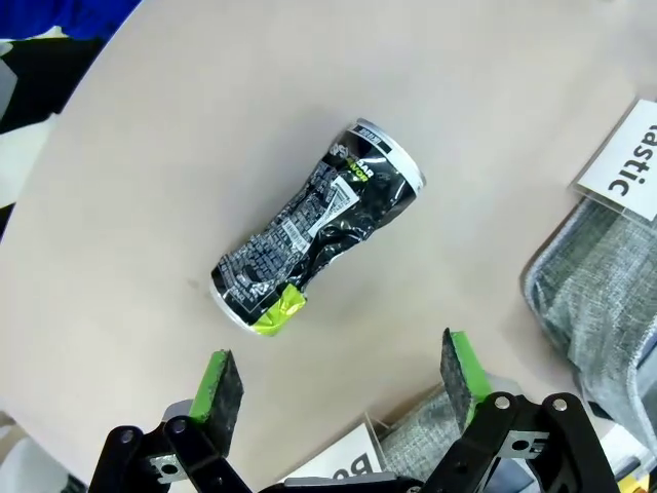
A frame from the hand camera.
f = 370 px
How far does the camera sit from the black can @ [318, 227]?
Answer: 19.6 centimetres.
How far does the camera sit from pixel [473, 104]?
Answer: 22.4 centimetres.
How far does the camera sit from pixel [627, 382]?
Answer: 15.0 centimetres.
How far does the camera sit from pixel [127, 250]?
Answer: 24.5 centimetres.
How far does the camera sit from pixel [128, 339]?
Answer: 26.2 centimetres.
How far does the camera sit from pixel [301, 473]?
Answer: 28.6 centimetres.
